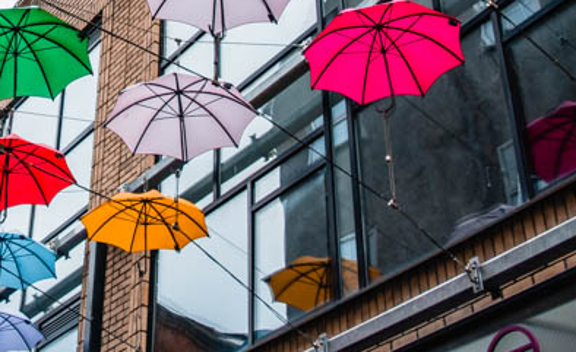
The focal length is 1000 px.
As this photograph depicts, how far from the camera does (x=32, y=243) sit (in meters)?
12.9

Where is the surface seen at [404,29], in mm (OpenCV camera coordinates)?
(984, -1255, 8751)

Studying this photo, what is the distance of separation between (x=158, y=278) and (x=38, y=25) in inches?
150

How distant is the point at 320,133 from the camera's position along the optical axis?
10.8 meters

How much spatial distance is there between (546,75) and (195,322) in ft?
17.1

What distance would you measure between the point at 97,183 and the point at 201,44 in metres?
2.59

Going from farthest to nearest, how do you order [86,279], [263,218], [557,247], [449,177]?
[86,279], [263,218], [449,177], [557,247]

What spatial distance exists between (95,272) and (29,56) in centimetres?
375

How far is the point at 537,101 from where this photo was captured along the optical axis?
8594 mm

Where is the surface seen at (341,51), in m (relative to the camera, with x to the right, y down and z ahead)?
(0.47, -1.10, 8.98)

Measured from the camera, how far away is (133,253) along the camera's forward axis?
42.7 ft

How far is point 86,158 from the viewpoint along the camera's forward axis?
50.0 feet

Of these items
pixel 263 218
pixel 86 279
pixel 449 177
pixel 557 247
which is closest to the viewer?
pixel 557 247

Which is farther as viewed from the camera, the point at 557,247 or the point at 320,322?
the point at 320,322

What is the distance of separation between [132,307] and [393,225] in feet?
14.8

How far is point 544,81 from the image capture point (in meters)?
8.59

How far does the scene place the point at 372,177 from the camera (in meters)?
9.98

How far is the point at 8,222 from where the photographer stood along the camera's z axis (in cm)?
1628

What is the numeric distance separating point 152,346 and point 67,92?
5.70m

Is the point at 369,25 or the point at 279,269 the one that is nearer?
the point at 369,25

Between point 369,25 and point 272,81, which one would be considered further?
point 272,81

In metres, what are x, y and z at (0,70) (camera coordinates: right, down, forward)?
(-3.20, -1.17, 10.88)

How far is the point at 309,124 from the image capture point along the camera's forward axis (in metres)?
11.0
